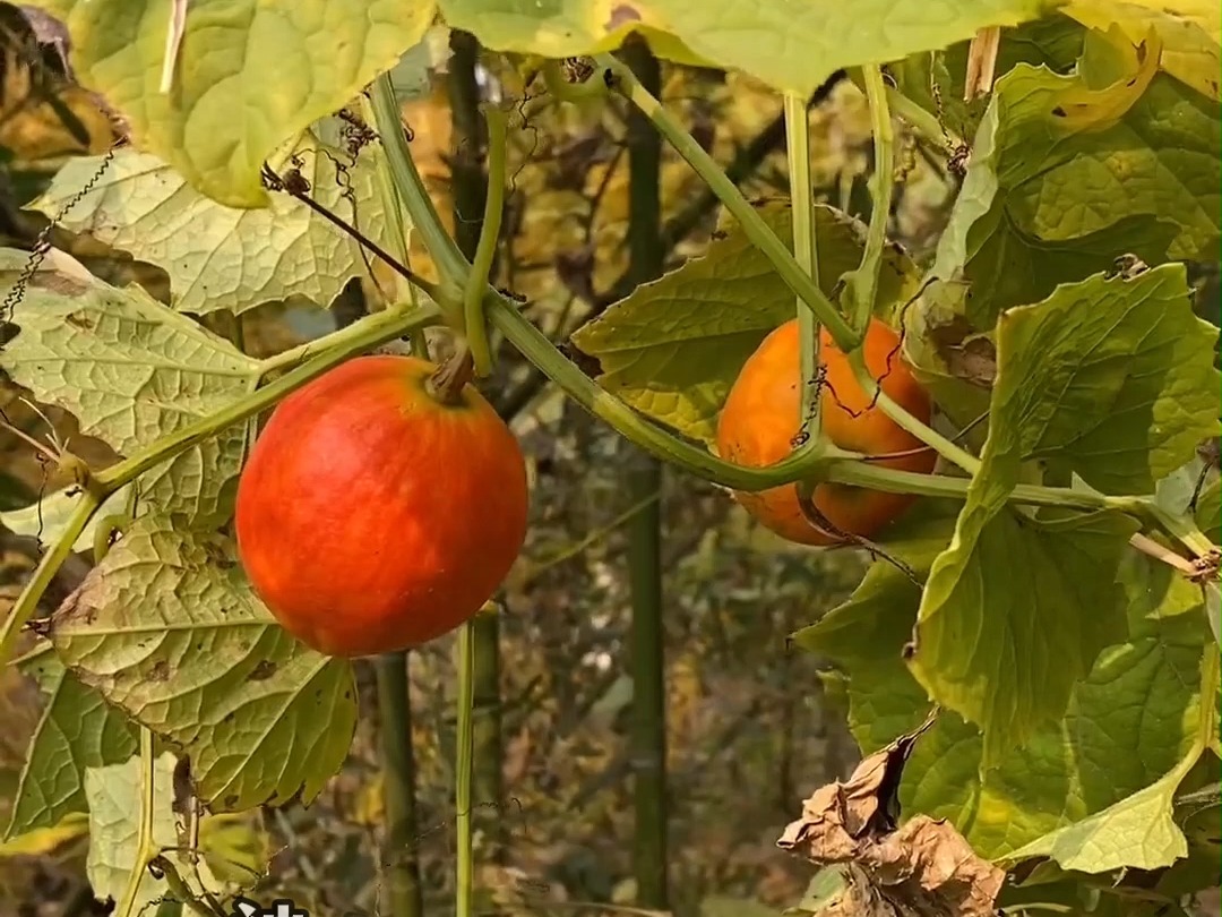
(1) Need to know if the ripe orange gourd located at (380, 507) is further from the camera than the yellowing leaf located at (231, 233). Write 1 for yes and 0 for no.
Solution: 0
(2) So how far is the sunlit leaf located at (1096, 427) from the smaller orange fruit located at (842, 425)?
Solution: about 0.089 metres
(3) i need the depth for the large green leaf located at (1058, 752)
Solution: about 0.851 metres
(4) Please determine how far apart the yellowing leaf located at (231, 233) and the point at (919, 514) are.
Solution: about 0.322 metres
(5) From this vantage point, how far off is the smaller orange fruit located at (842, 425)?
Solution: about 0.784 metres
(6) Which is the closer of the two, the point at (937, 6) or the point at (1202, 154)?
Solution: the point at (937, 6)
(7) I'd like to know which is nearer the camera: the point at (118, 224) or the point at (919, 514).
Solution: the point at (919, 514)
